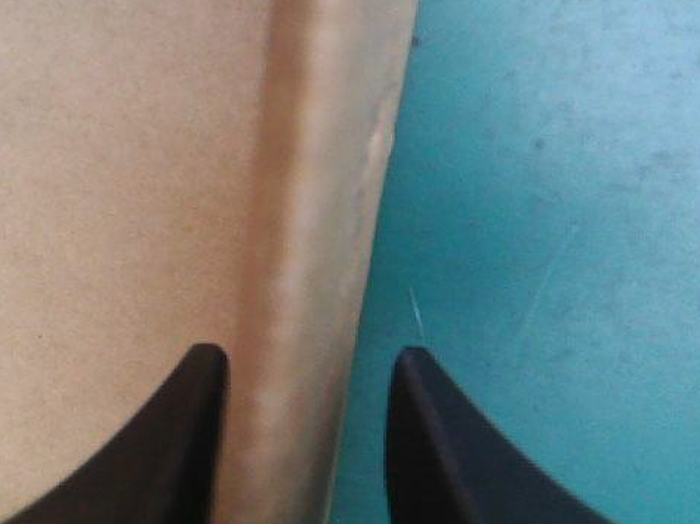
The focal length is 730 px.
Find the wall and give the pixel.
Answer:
(327, 110)

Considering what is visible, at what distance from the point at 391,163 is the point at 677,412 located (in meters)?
0.08

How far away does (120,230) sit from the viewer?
159mm

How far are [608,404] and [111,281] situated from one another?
11.0cm

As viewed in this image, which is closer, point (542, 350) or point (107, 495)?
point (107, 495)

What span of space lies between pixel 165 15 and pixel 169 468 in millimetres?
96

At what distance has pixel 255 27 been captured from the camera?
5.56 inches

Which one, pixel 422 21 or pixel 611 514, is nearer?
pixel 422 21

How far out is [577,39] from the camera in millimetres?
137

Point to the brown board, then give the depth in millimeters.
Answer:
(54, 153), 154 millimeters

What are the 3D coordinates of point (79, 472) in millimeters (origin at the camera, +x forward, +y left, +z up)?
(81, 30, -23)

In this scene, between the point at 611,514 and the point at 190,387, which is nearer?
the point at 190,387

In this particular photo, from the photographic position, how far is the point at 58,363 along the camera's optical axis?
0.17 m

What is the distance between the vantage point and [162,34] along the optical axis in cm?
14.4

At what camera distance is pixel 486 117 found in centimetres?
14.3

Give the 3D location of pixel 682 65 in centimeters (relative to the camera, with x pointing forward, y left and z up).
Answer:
(13.6, -6.0, 3.6)

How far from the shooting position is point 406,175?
14.9 centimetres

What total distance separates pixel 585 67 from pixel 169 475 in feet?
0.34

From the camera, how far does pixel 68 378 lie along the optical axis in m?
0.17
